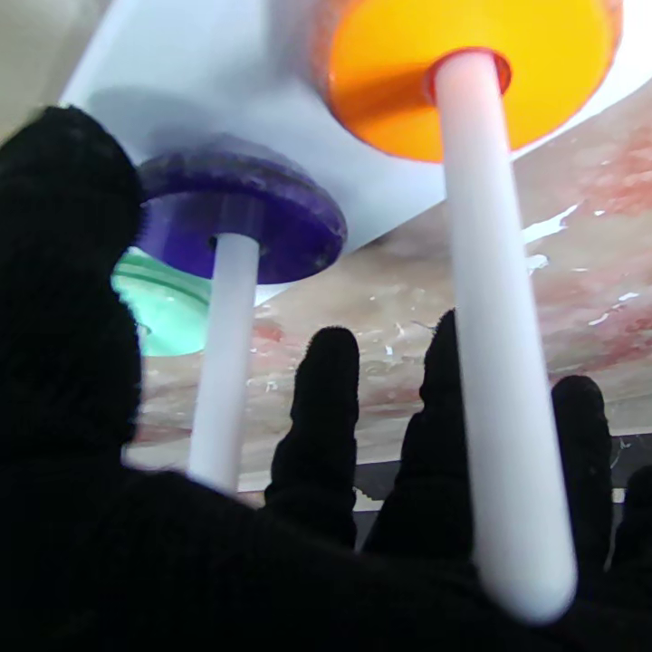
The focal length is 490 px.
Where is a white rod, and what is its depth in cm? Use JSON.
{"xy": [526, 560], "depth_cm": 5.7}
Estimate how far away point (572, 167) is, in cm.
15.1
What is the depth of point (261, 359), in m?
0.307
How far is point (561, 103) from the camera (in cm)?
9.1
